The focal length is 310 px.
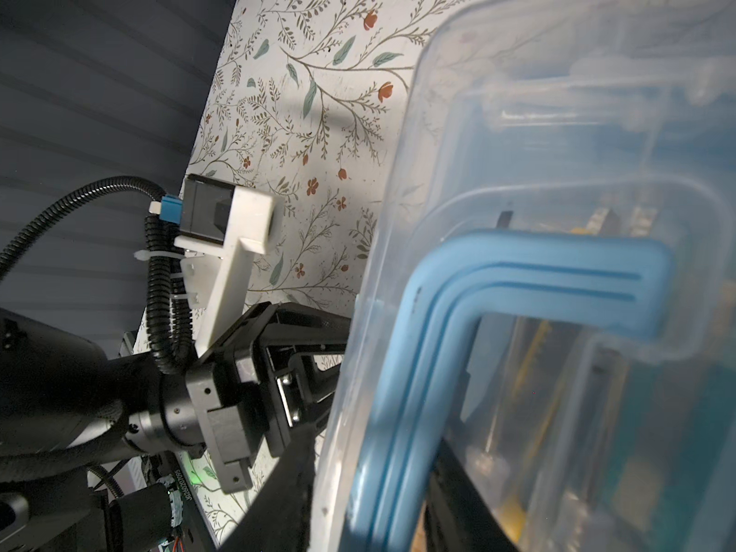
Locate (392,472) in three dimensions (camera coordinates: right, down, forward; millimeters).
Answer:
(6, 48, 81)

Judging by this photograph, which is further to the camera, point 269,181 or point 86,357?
point 269,181

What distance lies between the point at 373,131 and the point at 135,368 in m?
0.235

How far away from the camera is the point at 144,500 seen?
0.373 m

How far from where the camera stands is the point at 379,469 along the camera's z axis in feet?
0.269

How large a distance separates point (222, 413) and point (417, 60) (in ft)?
0.870

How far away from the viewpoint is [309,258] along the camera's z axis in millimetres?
302

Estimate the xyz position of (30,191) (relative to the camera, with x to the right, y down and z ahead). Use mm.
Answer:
(-445, -105, 407)

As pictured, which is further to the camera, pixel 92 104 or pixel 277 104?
pixel 92 104

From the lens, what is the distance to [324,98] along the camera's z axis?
308 mm

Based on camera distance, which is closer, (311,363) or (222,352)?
(222,352)

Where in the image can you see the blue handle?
(541,282)

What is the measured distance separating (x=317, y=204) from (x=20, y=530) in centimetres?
26.6

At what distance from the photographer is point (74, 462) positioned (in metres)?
0.159

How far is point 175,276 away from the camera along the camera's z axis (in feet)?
0.561

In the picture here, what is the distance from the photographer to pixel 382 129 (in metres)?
0.263

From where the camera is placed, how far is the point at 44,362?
0.434 feet

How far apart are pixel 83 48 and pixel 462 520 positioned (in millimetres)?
590
